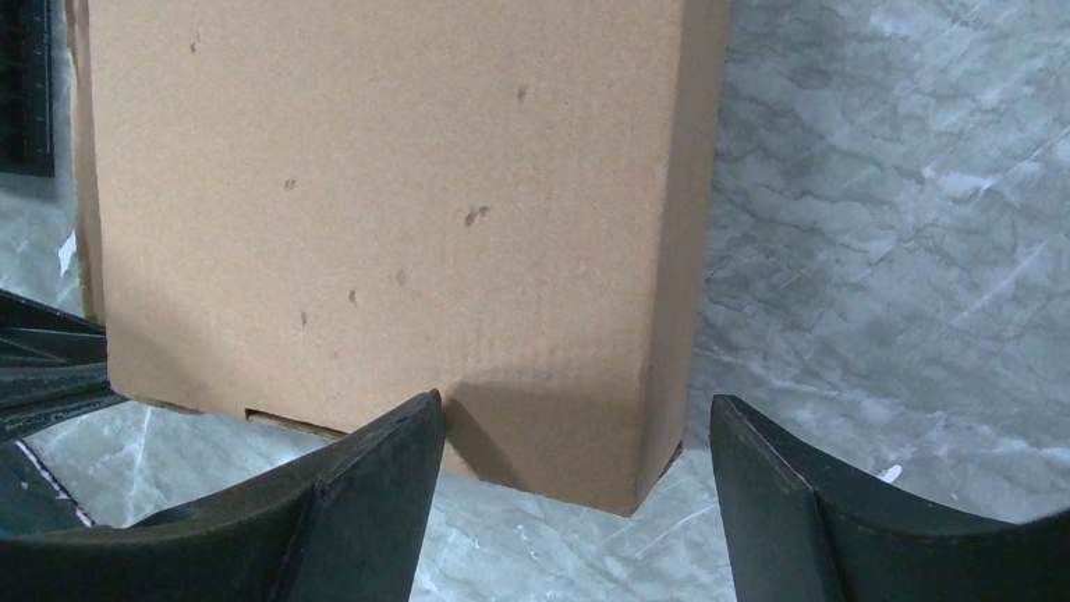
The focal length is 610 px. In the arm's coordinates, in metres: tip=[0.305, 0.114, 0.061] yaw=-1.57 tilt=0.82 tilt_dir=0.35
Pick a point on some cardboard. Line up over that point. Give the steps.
Cardboard: at (404, 174)
Spot straight below the gripper: (578, 407)
Offset right in the picture ≈ -0.042 m
Offset up in the picture ≈ 0.058 m
Picture right, in the arm's axes = (cos(yaw), sin(yaw)) = (cos(-1.57), sin(-1.57)) = (0.001, -1.000)
Picture up, in the arm's axes = (-sin(yaw), cos(yaw)) = (1.000, 0.001)
Move = offset right × picture right + offset up × picture up = -0.042 × (0.001, -1.000) + 0.058 × (1.000, 0.001) = (0.058, 0.042) m
Goal = tip + move = (0.305, 0.114) + (0.058, 0.042) = (0.363, 0.156) m
Length of the move = √(0.058² + 0.042²) = 0.072 m
Lined up to begin with (within 0.02 m)? 0.072 ≥ 0.02, so no
